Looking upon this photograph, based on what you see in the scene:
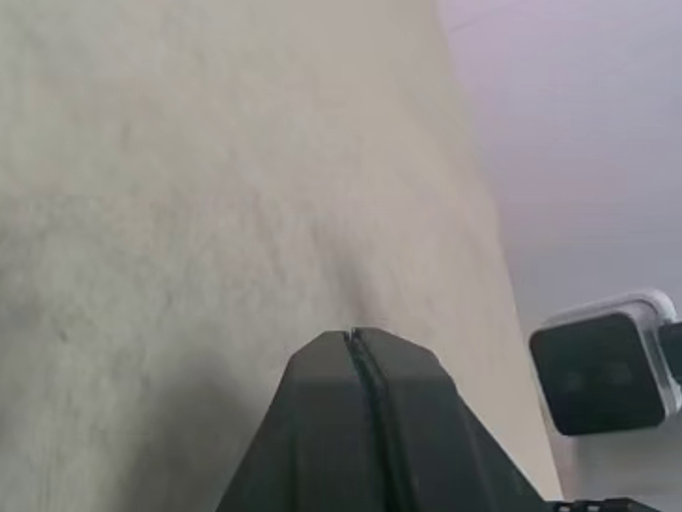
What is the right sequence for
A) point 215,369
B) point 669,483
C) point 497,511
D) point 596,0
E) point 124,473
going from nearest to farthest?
point 497,511, point 124,473, point 215,369, point 669,483, point 596,0

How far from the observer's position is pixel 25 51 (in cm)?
12.9

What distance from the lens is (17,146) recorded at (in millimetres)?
119

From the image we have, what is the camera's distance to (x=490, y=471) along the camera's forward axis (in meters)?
0.068

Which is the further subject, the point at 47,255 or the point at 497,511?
the point at 47,255

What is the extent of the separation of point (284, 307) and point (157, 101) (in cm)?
6.1

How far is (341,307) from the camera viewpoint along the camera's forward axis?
0.228m

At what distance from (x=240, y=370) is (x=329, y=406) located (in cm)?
9.0

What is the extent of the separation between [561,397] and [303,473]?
194 mm

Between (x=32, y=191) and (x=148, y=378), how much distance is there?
0.125 feet

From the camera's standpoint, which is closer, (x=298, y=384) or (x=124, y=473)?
(x=298, y=384)

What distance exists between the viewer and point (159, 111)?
0.169m

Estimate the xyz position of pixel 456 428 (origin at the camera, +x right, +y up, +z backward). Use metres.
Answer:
(0.011, -0.016, -0.071)

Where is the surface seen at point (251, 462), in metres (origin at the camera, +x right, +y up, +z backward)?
(-0.009, -0.020, -0.069)

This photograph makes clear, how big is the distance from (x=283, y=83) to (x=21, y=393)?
0.599 feet

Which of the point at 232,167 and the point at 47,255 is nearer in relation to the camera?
the point at 47,255

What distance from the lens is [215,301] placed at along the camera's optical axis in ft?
0.536

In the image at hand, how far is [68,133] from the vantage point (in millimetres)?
134

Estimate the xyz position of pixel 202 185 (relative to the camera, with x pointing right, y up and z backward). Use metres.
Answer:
(-0.033, 0.017, -0.176)

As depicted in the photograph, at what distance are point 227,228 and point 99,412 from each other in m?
0.075

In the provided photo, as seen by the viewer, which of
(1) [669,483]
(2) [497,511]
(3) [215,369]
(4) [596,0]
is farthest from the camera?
(4) [596,0]

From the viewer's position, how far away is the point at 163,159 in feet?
0.536

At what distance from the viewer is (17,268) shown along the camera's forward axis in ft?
0.357
